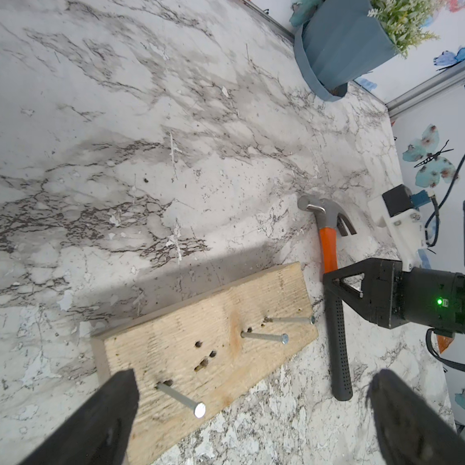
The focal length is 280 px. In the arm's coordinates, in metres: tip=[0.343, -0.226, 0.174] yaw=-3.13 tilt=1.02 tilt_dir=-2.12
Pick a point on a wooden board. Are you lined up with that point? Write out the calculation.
Wooden board: pixel (155, 347)
Going straight down, the gripper lands at: (126, 357)
Gap right in the image ≈ 0.019 m
Gap up in the image ≈ 0.005 m
Image right, in the arm's axes = (cos(yaw), sin(yaw)) = (cos(-3.13), sin(-3.13)) = (-1.000, -0.012)
Image up, in the arm's axes = (-sin(yaw), cos(yaw)) = (0.012, -1.000)
Move = gap right * image right + gap up * image up = 0.019 * (-1.000, -0.012) + 0.005 * (0.012, -1.000) = (-0.019, -0.005) m
Goal = tip + move = (0.343, -0.226) + (-0.019, -0.005) = (0.324, -0.231) m
Length of the move = sqrt((-0.019)^2 + (-0.005)^2) = 0.01965 m
Lined up (within 0.02 m)? 0.01965 < 0.02, so yes
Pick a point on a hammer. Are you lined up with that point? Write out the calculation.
Hammer: pixel (329, 213)
Going straight down, the gripper lands at: (126, 357)
Gap right in the image ≈ 0.268 m
Gap up in the image ≈ 0.163 m
Image right, in the arm's axes = (cos(yaw), sin(yaw)) = (cos(-3.13), sin(-3.13)) = (-1.000, -0.012)
Image up, in the arm's axes = (-sin(yaw), cos(yaw)) = (0.012, -1.000)
Move = gap right * image right + gap up * image up = 0.268 * (-1.000, -0.012) + 0.163 * (0.012, -1.000) = (-0.266, -0.166) m
Goal = tip + move = (0.343, -0.226) + (-0.266, -0.166) = (0.077, -0.392) m
Length of the move = sqrt((-0.266)^2 + (-0.166)^2) = 0.314 m
Lined up (within 0.02 m)? 0.314 >= 0.02, so no
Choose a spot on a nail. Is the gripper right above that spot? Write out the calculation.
Nail: pixel (282, 338)
Going straight down, the gripper lands at: (126, 357)
Gap right in the image ≈ 0.091 m
Gap up in the image ≈ 0.009 m
Image right, in the arm's axes = (cos(yaw), sin(yaw)) = (cos(-3.13), sin(-3.13)) = (-1.000, -0.012)
Image up, in the arm's axes = (-sin(yaw), cos(yaw)) = (0.012, -1.000)
Move = gap right * image right + gap up * image up = 0.091 * (-1.000, -0.012) + 0.009 * (0.012, -1.000) = (-0.091, -0.010) m
Goal = tip + move = (0.343, -0.226) + (-0.091, -0.010) = (0.252, -0.236) m
Length of the move = sqrt((-0.091)^2 + (-0.010)^2) = 0.092 m
Lined up (within 0.02 m)? 0.092 >= 0.02, so no
